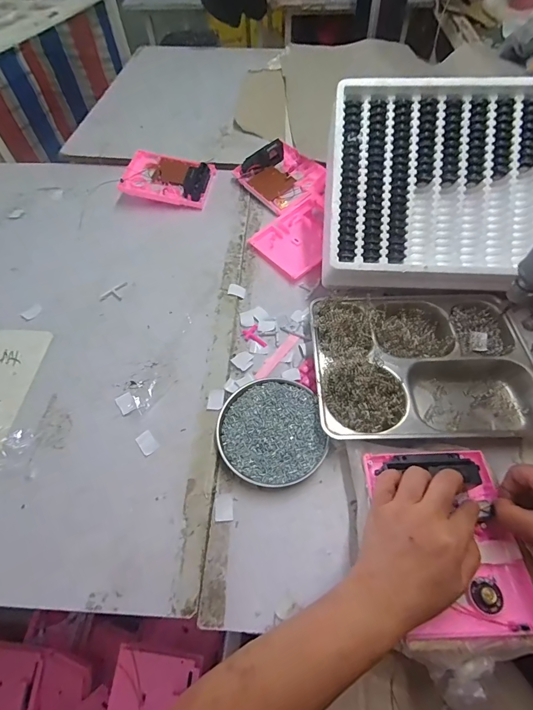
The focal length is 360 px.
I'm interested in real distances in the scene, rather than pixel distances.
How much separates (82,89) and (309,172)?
3.816 feet

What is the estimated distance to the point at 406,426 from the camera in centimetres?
42.1

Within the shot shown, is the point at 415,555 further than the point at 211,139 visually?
No

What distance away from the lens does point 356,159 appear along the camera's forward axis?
488mm

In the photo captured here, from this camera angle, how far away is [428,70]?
1.04 metres

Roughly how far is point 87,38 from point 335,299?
1.38 meters

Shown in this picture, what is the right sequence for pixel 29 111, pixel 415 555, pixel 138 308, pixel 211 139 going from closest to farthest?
pixel 415 555
pixel 138 308
pixel 211 139
pixel 29 111

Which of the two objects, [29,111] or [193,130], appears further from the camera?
[29,111]

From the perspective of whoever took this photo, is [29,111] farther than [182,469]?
Yes

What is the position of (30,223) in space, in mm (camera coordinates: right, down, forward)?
(-456, -255, 695)

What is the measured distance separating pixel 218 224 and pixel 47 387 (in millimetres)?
399

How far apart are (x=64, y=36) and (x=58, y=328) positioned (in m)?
1.28

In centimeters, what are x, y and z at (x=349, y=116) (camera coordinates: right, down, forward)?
(11.3, -32.6, 49.1)

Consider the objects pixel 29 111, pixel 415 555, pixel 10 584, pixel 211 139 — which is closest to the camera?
pixel 415 555

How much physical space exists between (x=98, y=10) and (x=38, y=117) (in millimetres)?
463

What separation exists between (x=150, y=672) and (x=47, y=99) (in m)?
1.85

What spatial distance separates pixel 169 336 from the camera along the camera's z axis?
536 mm

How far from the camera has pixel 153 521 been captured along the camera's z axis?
0.40 m

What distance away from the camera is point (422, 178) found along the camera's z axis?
48.4 centimetres

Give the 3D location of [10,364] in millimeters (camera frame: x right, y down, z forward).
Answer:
(-371, 14, 520)

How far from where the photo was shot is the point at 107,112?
3.040 ft

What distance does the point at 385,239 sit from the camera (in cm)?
48.7

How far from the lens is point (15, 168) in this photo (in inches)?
30.43
